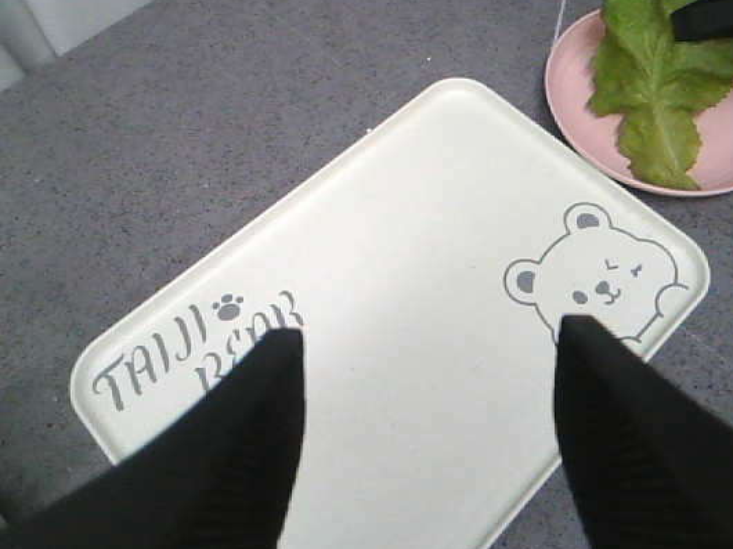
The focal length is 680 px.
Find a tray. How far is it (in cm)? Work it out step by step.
Location: (429, 262)
Opposite edges: (251, 222), (546, 475)
Size in pixels = sqrt((546 - 251)**2 + (475 - 222)**2) = 389 px
Actual size ~ 26.4 cm
Depth = focal length * actual size / size in pixels = 680 * 26.4 / 389 = 46.1 cm
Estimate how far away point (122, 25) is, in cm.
62.4
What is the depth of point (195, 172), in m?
0.54
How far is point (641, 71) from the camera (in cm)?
55.3
